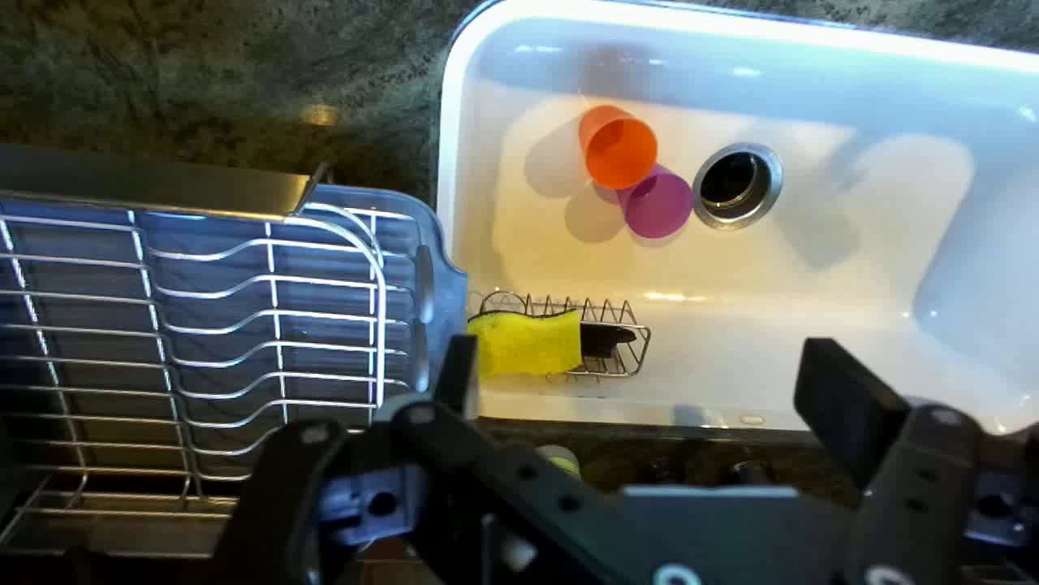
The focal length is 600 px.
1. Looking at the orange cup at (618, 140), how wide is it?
7.5 centimeters.
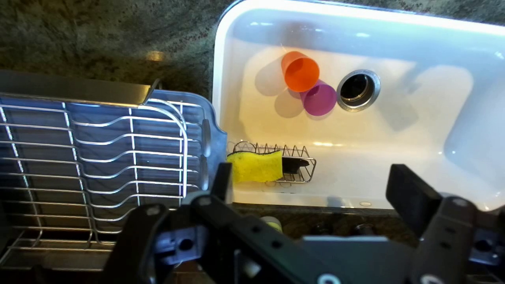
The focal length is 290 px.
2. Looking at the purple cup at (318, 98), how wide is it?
7.5 centimeters.
